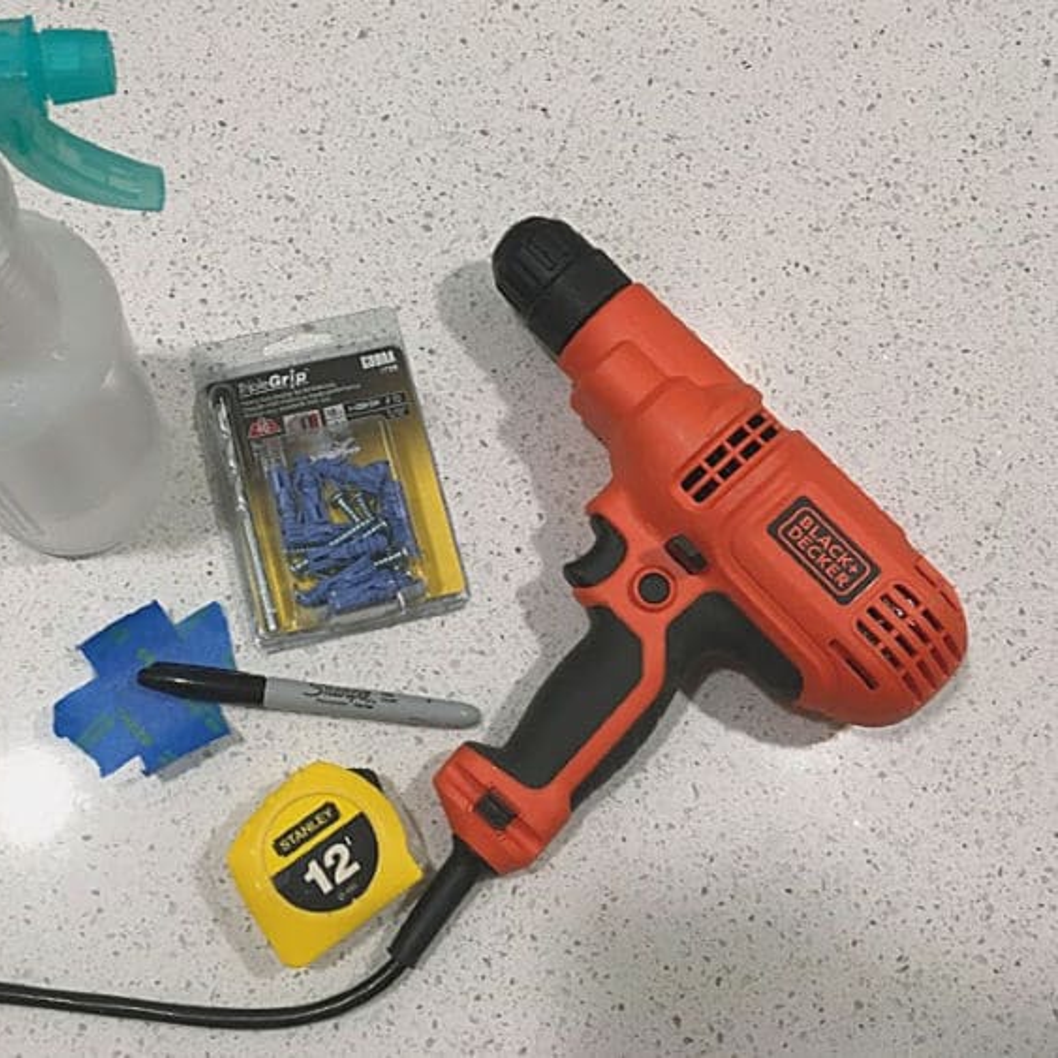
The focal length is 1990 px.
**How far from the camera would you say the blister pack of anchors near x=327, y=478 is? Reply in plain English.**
The z-distance from the camera to the blister pack of anchors near x=327, y=478 is 80.1 centimetres.

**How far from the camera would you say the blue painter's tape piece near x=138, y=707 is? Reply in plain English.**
The z-distance from the camera to the blue painter's tape piece near x=138, y=707 is 77.8 centimetres.

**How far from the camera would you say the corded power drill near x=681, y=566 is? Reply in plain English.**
The z-distance from the camera to the corded power drill near x=681, y=566 is 74.6 centimetres.

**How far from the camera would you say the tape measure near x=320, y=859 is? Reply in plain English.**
The z-distance from the camera to the tape measure near x=320, y=859 is 74.3 centimetres.

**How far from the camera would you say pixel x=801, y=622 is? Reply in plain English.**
The z-distance from the camera to pixel x=801, y=622 is 72.6 centimetres.

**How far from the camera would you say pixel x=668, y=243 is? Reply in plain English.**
The z-distance from the camera to pixel x=668, y=243 is 84.7 centimetres.

